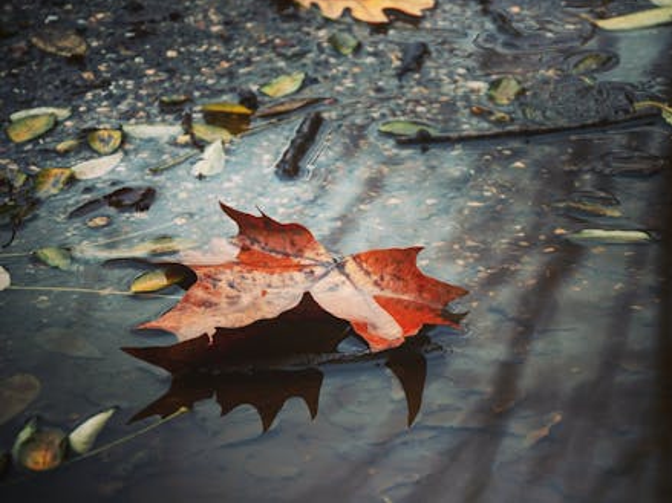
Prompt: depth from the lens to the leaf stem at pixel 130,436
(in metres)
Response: Maybe 0.470 m.

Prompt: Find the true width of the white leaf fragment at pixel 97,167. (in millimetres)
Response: Somewhere near 10 mm.

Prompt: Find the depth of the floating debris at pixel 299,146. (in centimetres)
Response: Maybe 64.6 cm.

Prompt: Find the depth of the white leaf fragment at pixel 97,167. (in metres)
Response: Looks like 0.629 m.

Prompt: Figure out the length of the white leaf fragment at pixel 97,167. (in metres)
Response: Roughly 0.030 m at its longest.

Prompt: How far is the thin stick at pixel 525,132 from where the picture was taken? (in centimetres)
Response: That's 64.2 cm.

